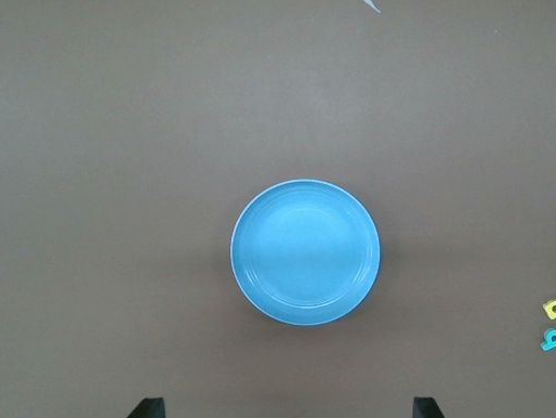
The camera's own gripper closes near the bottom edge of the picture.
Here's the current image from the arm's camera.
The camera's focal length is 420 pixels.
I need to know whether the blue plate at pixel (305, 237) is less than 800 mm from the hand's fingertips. yes
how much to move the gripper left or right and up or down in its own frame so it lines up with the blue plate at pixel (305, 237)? 6 mm to the left; 41 mm up
